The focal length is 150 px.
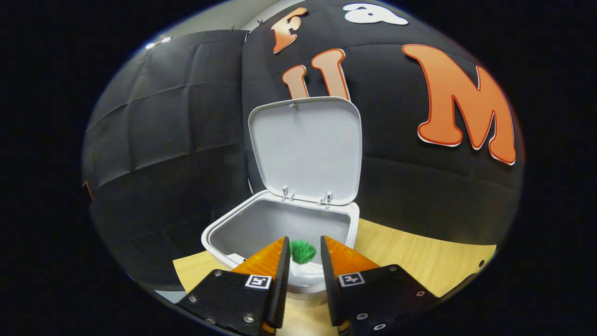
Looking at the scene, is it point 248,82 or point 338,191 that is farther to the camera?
point 248,82

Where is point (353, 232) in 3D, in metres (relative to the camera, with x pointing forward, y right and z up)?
(0.171, 0.071, -0.088)

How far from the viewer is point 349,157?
208mm

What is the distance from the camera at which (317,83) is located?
16.47 inches

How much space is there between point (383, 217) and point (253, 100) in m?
0.74

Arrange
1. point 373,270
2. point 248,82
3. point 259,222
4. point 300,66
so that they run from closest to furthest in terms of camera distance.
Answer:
point 373,270
point 259,222
point 300,66
point 248,82

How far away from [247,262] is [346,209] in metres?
0.18

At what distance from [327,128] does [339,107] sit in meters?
0.04

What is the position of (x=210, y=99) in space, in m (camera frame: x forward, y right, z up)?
(0.658, -0.516, 0.484)

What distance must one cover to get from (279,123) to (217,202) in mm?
922

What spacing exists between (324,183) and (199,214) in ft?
3.22

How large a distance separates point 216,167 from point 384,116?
87.5cm

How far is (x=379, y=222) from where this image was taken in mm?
466

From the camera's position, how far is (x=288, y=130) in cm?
22.6

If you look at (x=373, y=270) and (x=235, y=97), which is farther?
(x=235, y=97)

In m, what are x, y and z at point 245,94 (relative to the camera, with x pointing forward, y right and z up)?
(0.570, -0.250, 0.414)

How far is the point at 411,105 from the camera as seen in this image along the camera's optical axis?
0.24 m

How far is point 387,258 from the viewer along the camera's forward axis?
1.061ft

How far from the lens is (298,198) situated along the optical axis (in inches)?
11.12

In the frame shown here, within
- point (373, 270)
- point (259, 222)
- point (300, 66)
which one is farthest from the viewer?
point (300, 66)

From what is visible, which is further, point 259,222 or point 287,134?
point 259,222

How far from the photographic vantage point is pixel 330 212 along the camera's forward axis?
0.25 m

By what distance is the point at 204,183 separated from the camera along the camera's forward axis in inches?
32.43
